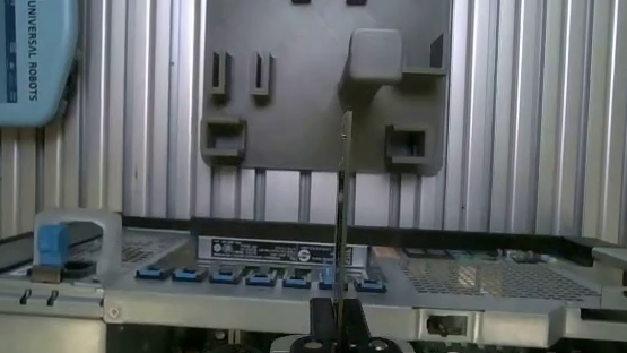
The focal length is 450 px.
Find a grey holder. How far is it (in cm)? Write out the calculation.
Location: (329, 6)
Edge pixels: (205, 32), (448, 43)
Apparent size = √((448 − 205)² + (43 − 32)²) = 243 px
Actual size ≈ 20.0 cm
Distance = focal length × actual size ÷ apparent size = 450 × 20.0 ÷ 243 = 37.0 cm
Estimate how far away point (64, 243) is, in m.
0.234
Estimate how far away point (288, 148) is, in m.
0.384
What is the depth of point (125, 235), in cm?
36.5
